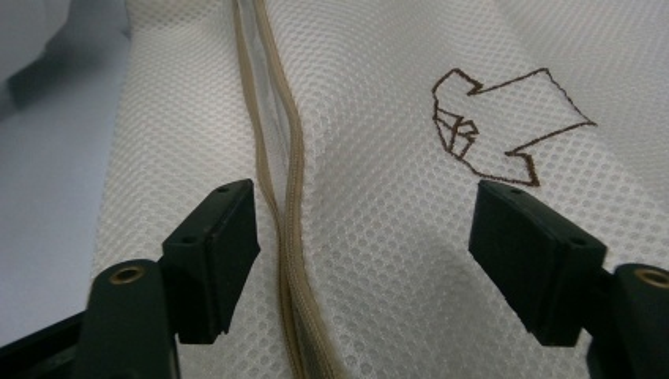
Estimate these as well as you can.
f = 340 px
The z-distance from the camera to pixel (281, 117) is 0.13 m.
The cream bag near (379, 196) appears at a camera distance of 0.12 m.
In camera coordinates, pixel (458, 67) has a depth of 0.16 m.
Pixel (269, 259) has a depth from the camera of 0.12 m.
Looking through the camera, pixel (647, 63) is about 0.16 m away.
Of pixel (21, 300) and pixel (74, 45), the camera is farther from pixel (74, 45).
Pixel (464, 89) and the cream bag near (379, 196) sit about 0.07 m from each other.
